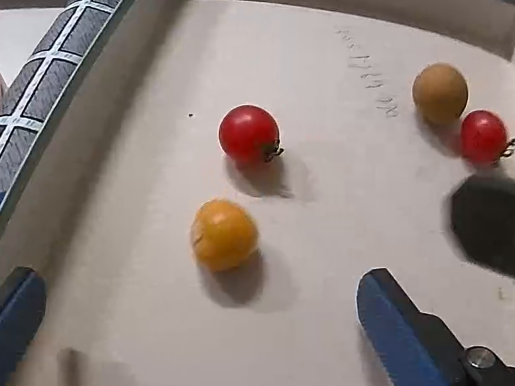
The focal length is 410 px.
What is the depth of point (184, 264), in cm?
13.6
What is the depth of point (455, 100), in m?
0.145
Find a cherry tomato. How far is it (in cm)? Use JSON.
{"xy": [249, 137], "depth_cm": 14.2}
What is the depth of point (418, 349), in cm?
7.1
